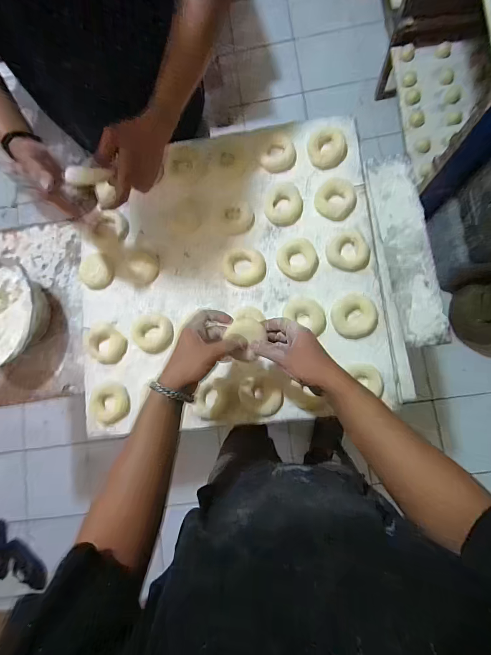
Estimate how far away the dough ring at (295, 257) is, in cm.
60.4
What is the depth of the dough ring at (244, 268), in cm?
61.7
